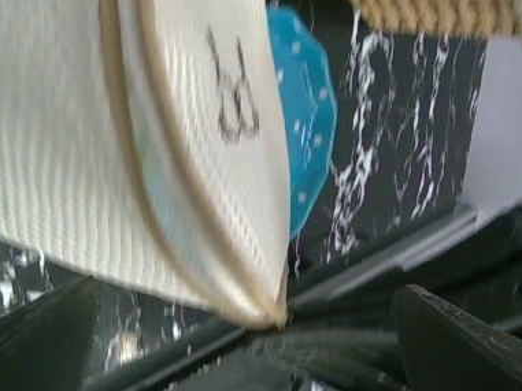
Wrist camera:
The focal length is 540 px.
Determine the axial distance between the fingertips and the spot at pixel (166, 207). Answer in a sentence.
Only counting the approach direction, the spot at pixel (166, 207) is forward of the fingertip plane by 2.9 cm.

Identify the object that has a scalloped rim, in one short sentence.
It is a blue plate or shallow dish, partly hidden from view.

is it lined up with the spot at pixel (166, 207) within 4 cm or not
Yes

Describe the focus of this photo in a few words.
Soft and somewhat blurry.

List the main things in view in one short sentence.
In view are a cream textured cloth with tan edging, a blue scalloped dish, a tan woven item, a black marbled surface with white veins, and dark gripper parts.

